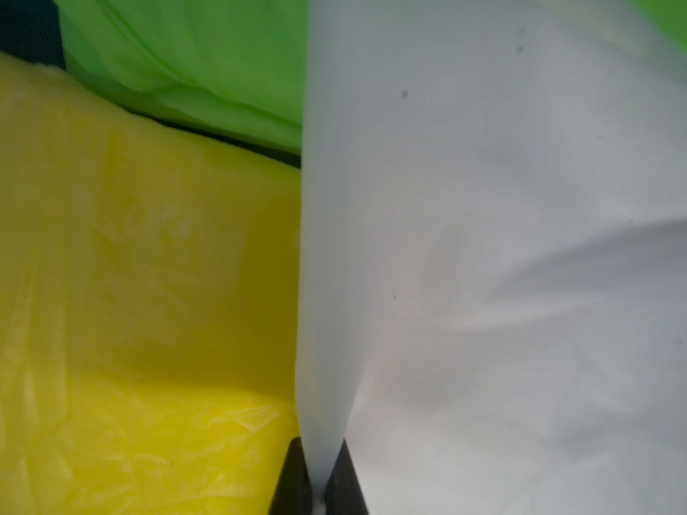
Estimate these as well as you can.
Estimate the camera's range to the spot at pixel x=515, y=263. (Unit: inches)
Approx. 4.4 inches
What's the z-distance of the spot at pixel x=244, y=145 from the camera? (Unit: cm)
Approx. 9.8 centimetres
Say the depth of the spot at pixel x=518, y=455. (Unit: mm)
Approx. 128 millimetres
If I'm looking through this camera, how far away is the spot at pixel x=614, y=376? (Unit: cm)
Approx. 13.2 centimetres
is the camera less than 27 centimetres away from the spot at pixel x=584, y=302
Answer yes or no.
Yes
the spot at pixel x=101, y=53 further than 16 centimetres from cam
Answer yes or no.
No
